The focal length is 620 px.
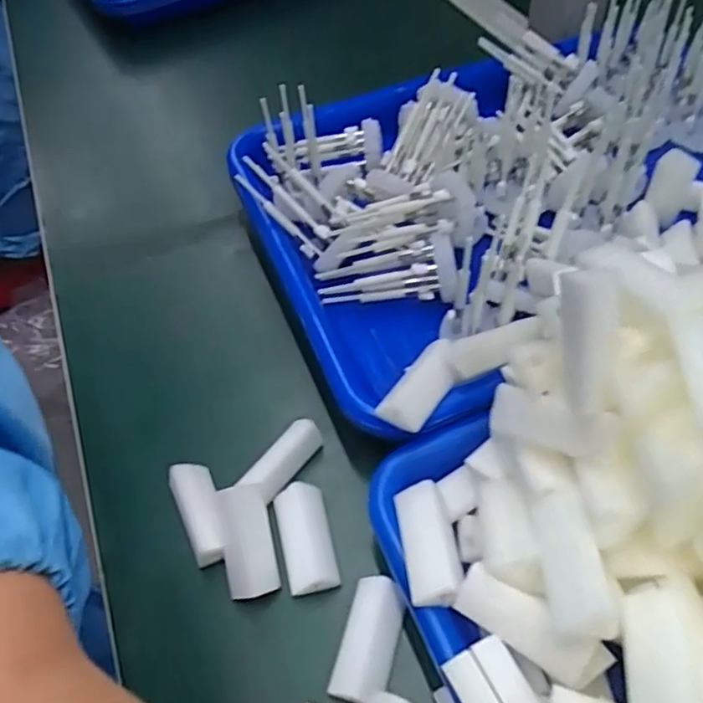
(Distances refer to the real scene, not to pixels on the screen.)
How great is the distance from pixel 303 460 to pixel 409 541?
0.077 m

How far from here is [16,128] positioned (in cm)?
99.8

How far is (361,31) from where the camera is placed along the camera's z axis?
26.41 inches

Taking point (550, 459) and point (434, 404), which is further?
point (434, 404)

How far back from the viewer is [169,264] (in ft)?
1.311

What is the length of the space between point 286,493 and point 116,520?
0.081 m

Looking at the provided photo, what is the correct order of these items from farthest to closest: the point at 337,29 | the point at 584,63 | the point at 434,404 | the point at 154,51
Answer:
the point at 337,29 > the point at 154,51 > the point at 584,63 > the point at 434,404

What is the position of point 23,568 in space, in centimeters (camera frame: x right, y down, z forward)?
(-8.2, 5.4, 15.6)

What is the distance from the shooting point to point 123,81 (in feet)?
2.013

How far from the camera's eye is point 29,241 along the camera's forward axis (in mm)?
1131

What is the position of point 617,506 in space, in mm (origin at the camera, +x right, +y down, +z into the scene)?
(81, 47, 190)

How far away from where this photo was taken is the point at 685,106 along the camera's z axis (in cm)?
40.6

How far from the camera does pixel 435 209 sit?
0.325 meters

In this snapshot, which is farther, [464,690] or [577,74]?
[577,74]

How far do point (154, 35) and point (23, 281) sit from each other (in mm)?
754

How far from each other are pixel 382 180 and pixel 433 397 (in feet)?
0.486

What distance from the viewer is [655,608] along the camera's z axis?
0.617 ft

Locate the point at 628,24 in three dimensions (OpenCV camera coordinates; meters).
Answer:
(0.187, -0.220, 0.420)

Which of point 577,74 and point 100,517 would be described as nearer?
point 100,517

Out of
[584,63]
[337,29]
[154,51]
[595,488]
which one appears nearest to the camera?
[595,488]

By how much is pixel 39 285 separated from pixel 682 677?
4.083 ft

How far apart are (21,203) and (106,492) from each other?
3.111 feet

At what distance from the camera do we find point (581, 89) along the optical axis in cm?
39.8
